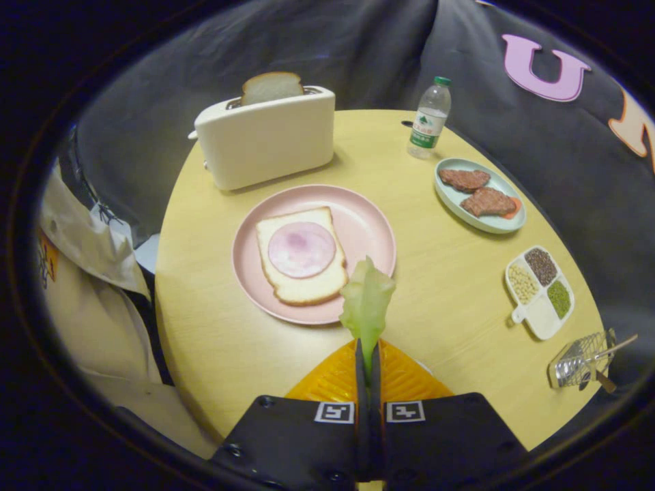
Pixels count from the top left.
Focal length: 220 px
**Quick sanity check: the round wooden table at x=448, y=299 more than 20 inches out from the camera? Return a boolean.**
False

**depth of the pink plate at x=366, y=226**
11.6 inches

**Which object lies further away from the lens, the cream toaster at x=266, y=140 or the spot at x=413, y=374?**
The cream toaster at x=266, y=140

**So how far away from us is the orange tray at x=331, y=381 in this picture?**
3.5 inches

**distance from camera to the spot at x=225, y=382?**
7.7 inches

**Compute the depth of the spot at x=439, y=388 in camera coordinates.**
2.8 inches

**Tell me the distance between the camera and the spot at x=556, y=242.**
11.2 inches

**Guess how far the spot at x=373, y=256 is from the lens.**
10.7 inches

